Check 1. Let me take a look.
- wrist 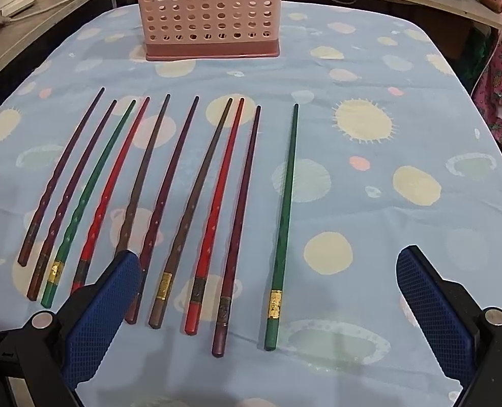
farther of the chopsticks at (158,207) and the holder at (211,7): holder
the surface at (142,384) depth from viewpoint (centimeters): 16.9
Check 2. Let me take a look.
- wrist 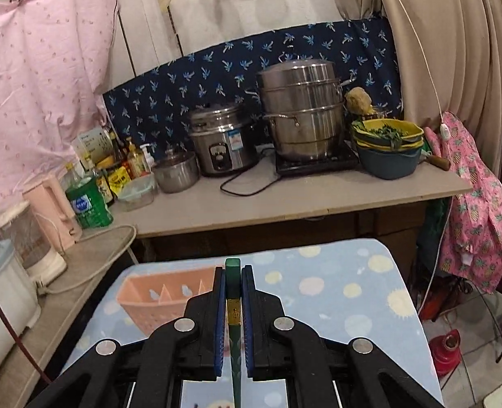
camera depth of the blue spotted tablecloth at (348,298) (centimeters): 40.8
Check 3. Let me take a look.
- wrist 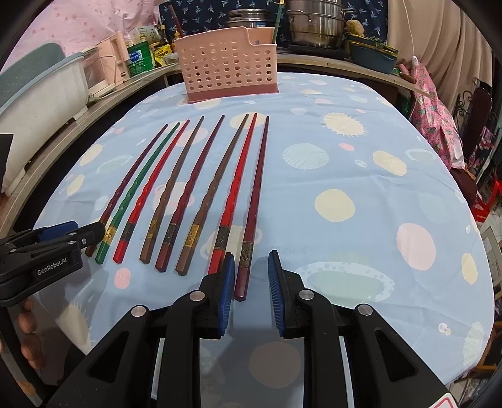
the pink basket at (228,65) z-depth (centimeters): 27.8
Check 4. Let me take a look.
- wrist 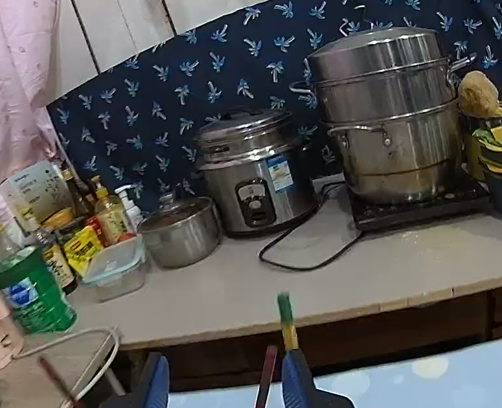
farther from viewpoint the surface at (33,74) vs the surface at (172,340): surface at (33,74)
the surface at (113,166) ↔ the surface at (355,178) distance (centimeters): 78.7
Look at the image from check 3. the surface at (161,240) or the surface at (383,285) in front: surface at (383,285)
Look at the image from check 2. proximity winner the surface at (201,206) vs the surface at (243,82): surface at (201,206)
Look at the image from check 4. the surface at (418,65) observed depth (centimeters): 63.5
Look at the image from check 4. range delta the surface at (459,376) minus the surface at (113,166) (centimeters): -83.1
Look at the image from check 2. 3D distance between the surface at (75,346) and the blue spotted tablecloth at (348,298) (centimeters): 58.6
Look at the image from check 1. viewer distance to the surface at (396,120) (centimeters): 30.4
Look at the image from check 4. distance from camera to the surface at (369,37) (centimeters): 65.3
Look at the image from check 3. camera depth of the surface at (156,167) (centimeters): 20.5
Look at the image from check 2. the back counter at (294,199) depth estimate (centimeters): 70.5
